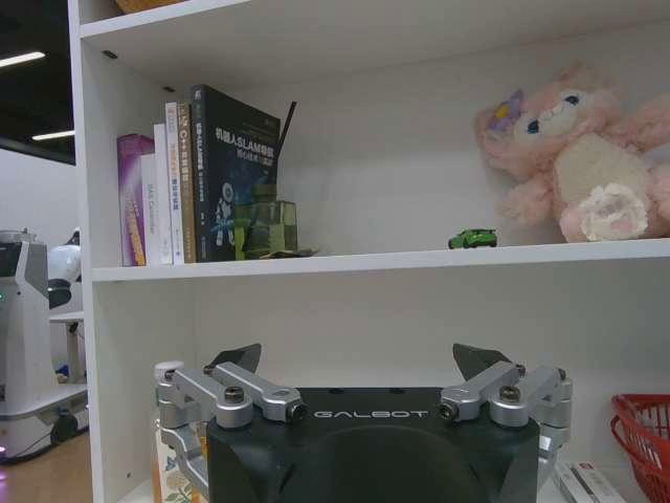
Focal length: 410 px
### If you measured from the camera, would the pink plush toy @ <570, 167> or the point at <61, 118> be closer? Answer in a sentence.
The pink plush toy @ <570, 167> is closer to the camera.

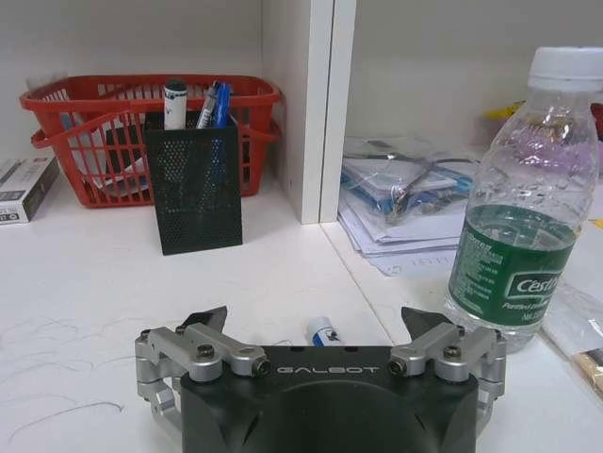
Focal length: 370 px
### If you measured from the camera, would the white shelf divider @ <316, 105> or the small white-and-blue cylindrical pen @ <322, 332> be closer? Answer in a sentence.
The small white-and-blue cylindrical pen is closer to the camera.

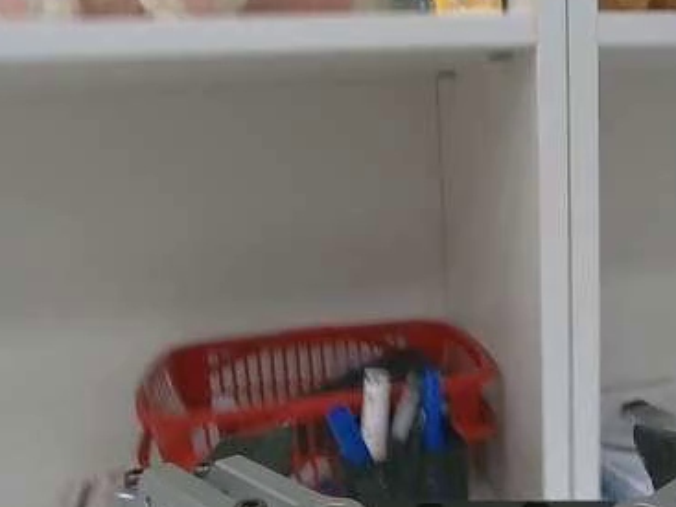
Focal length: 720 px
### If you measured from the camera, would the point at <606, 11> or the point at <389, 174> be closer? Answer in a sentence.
The point at <606, 11> is closer to the camera.

